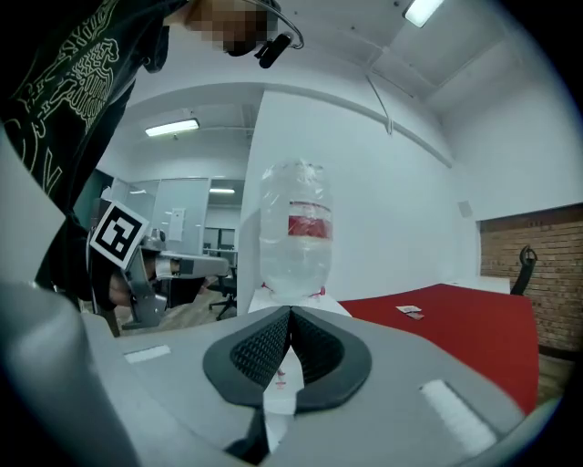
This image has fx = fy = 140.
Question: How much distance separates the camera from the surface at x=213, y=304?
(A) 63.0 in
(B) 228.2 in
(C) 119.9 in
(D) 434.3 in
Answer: A

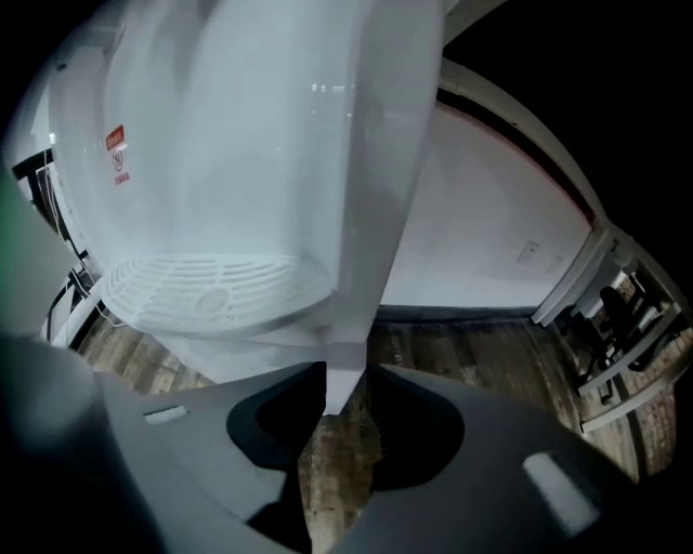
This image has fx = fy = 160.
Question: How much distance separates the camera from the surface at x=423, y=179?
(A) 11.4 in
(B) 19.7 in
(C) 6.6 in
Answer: A

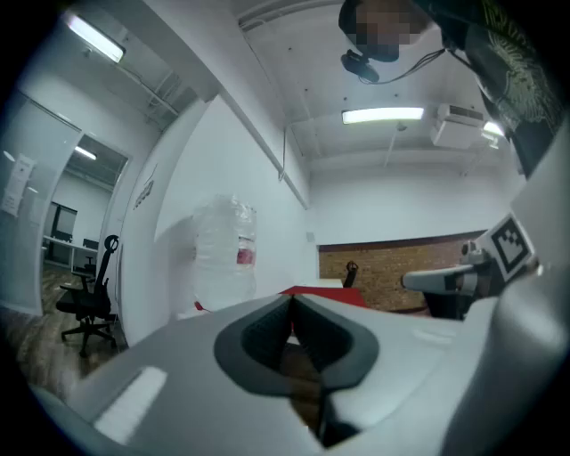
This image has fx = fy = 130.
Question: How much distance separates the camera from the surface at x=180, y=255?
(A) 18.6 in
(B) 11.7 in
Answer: A

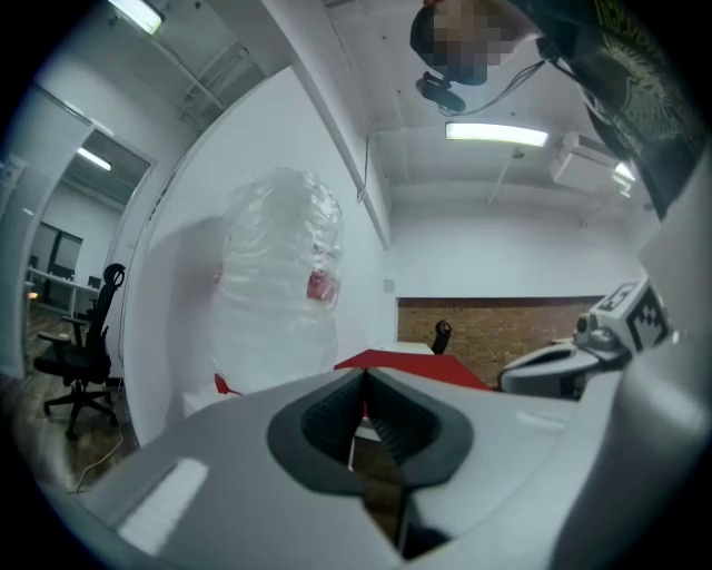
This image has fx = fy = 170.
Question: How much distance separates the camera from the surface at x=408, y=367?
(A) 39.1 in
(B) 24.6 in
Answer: A

